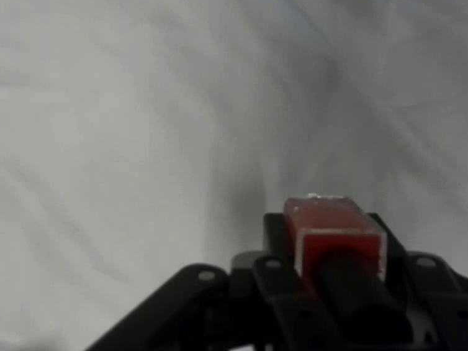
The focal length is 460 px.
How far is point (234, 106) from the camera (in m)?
0.204
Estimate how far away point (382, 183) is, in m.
0.208
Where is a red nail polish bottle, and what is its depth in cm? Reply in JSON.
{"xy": [337, 251], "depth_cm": 13.3}
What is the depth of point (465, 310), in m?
0.098
